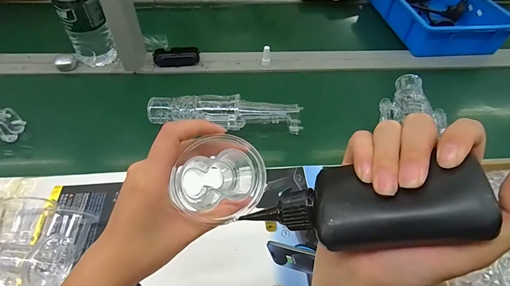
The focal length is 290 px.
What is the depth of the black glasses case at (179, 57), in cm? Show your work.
Endpoints: (152, 58), (199, 56)
Physical size: about 11.9 cm
Size in the image = sqrt((199 - 152)^2 + (58 - 56)^2) = 47 px
Distance = focal length * physical size / size in the image = 290 * 11.9 / 47 = 73.4 cm
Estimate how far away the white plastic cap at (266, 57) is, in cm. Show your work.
Endpoints: (267, 45), (265, 66)
Physical size: about 5.4 cm
Size in the image = sqrt((267 - 265)^2 + (66 - 45)^2) = 21 px
Distance = focal length * physical size / size in the image = 290 * 5.4 / 21 = 74.6 cm
